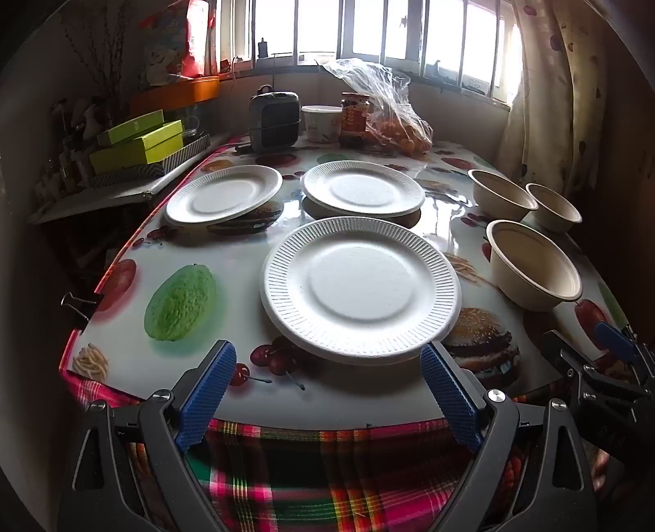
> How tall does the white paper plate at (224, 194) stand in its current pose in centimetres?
1.9cm
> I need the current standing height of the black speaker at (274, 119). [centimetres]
12.5cm
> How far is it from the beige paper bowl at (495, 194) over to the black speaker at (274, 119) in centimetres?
43.1cm
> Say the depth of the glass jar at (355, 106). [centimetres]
46.6cm
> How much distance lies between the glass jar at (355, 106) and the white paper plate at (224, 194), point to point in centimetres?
36.0cm
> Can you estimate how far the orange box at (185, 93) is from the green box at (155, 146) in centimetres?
21.8cm
